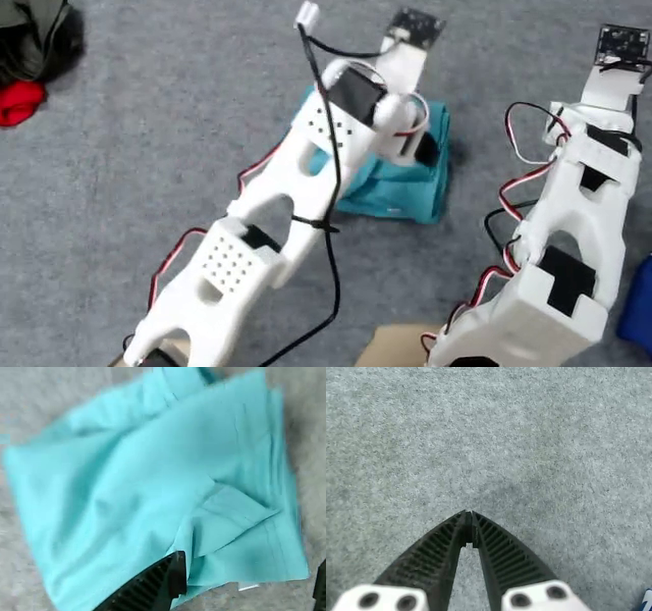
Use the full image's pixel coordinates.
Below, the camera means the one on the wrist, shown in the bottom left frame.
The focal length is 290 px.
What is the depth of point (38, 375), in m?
0.199
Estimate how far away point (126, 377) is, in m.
0.203
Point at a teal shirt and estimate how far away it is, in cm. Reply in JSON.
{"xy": [160, 484], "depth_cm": 20.8}
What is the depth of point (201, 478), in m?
0.207
